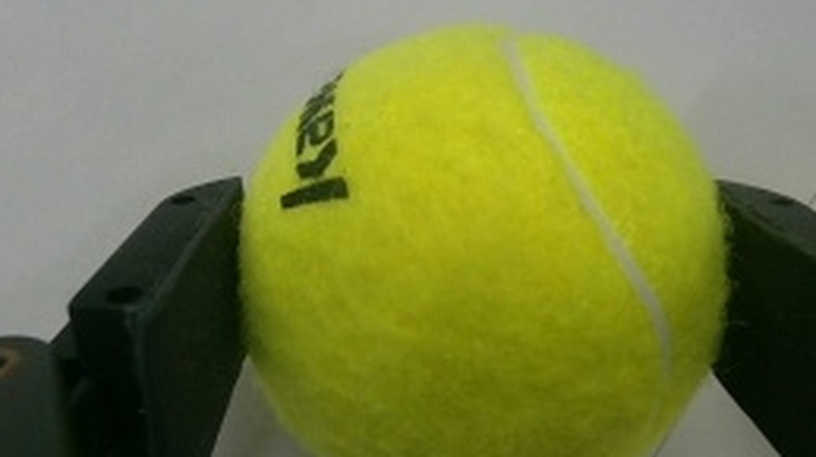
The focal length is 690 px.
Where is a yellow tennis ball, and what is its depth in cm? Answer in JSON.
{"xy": [486, 237], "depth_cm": 7.5}
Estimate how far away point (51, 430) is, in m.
0.064
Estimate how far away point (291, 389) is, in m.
0.089
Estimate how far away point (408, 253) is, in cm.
7.7
